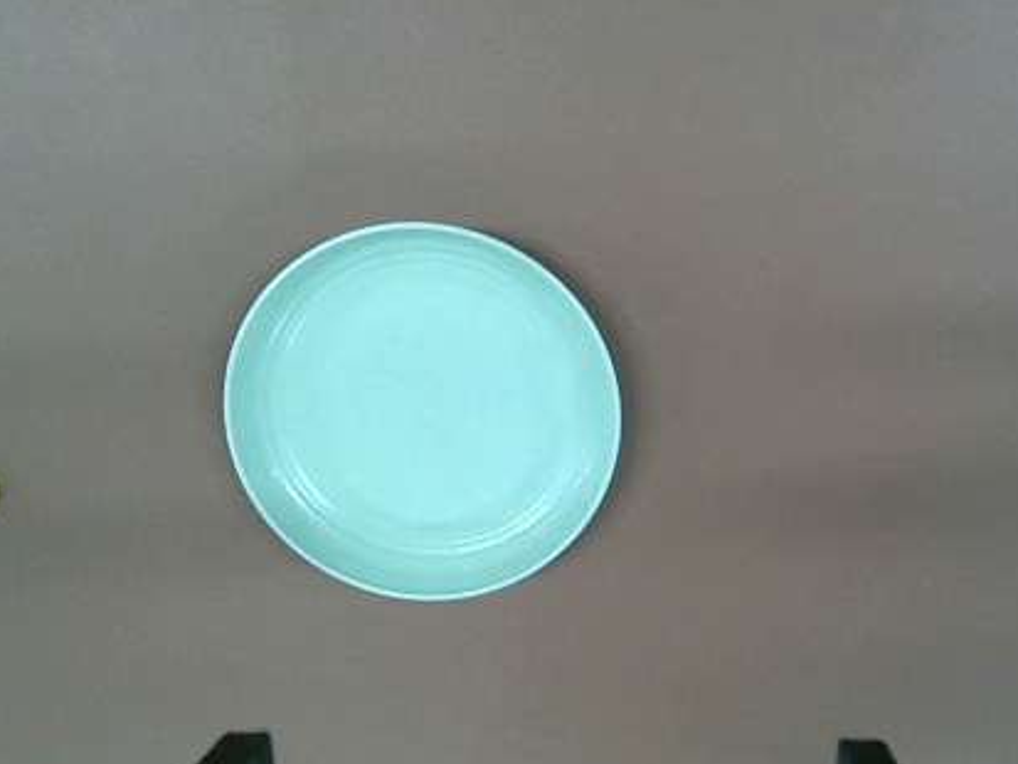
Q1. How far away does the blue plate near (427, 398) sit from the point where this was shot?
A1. around 50.0 cm

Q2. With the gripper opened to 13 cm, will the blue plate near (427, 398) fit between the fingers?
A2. no

